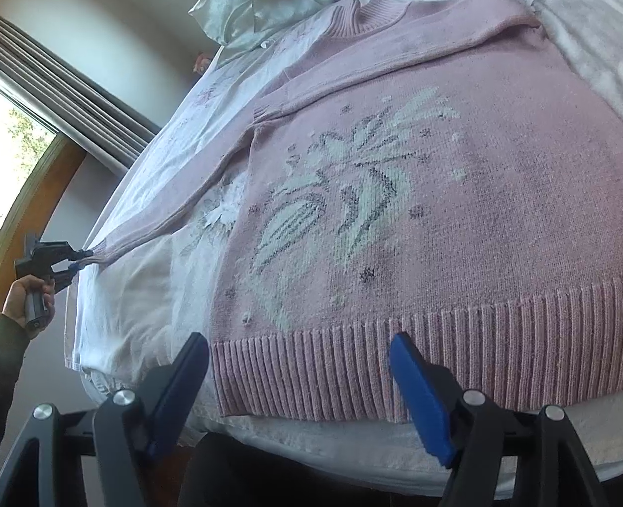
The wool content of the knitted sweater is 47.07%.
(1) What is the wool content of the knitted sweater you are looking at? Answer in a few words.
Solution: 47.07%
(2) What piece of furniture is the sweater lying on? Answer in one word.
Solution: Bed
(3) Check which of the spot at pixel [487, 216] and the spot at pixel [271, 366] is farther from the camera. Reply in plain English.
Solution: The spot at pixel [271, 366], I'd say.
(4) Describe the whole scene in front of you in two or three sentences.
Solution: A pink knitted sweater with a pale green and grey pattern is spread out on a bed with white bedding. On the left, a hand holds a dark gripper at the end of one sleeve, near a window with a grey curtain. The two blue-padded jaws of your own gripper are at the bottom of the view.
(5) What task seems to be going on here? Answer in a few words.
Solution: Folding or straightening a sweater
